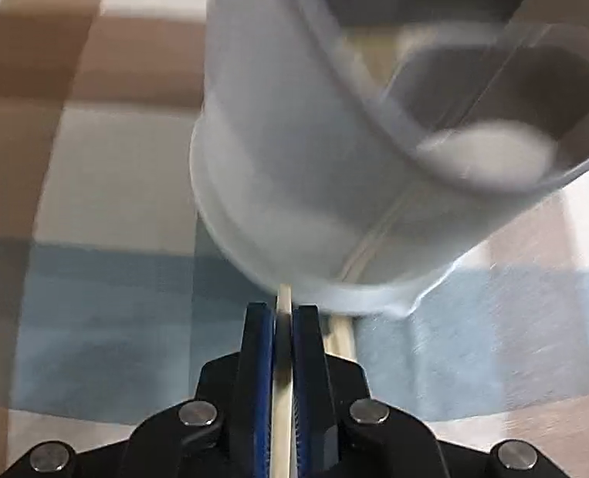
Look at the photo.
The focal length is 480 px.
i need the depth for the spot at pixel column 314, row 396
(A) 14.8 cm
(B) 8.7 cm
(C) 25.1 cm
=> B
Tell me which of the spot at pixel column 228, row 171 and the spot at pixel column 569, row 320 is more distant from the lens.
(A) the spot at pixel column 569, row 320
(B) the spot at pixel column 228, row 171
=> A
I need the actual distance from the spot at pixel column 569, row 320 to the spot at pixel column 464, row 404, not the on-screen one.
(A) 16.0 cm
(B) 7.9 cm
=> B
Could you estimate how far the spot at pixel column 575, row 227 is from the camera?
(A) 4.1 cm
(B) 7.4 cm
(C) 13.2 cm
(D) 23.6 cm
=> D
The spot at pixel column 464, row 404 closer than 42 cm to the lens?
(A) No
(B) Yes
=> B
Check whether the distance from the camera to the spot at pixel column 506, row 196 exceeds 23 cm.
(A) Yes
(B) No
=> B
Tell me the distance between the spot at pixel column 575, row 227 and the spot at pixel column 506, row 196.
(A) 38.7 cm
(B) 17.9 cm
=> B
